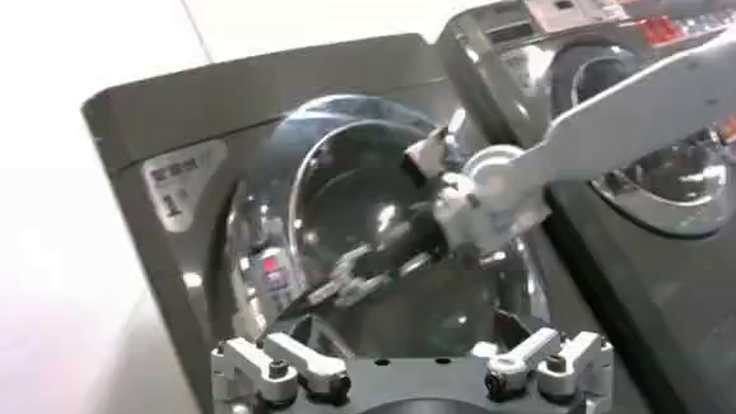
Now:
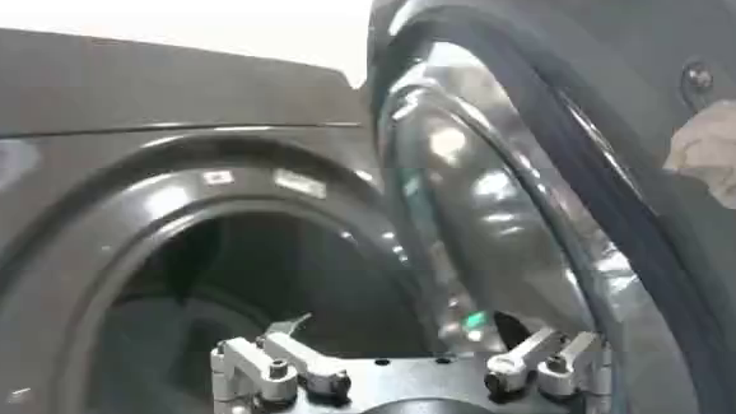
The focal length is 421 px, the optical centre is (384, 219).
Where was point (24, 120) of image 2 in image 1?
[216, 126]
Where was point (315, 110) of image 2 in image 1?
[398, 73]
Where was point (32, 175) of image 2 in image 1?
[227, 160]
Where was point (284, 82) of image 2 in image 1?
[372, 54]
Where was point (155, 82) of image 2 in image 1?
[282, 80]
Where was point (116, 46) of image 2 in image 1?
[254, 60]
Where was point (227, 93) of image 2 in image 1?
[330, 76]
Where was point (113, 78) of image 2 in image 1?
[257, 85]
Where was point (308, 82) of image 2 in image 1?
[391, 49]
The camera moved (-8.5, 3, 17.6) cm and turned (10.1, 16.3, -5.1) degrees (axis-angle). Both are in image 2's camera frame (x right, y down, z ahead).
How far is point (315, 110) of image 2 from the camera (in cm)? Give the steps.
Match in image 1: (398, 73)
Lens distortion: small
Corrected for the turn = (398, 73) rotated by (-10.1, -16.3, 5.1) degrees = (288, 146)
Shift in y = 146 − 110 = 36 px
Pixels from centre = 146 − 219 = -73 px
Depth = (focal length × move down − pixels from centre × move ahead) ÷ shift = (421 × 3 − (-73) × 17.6) ÷ 36 = (1263 − (-1284.8)) ÷ 36 = 2547.8 ÷ 36 = 70.8 cm
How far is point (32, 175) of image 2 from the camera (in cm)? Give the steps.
Match in image 1: (227, 160)
Lens distortion: small
Corrected for the turn = (227, 160) rotated by (-10.1, -16.3, 5.1) degrees = (77, 210)
Shift in x = 77 − 32 = 45 px
Pixels from centre = 77 − 384 = -307 px
Depth = (focal length × move right − pixels from centre × move ahead) ÷ shift = (421 × (-8.5) − (-307) × 17.6) ÷ 45 = (-3578.5 − (-5403.2)) ÷ 45 = 1824.7 ÷ 45 = 40.5 cm
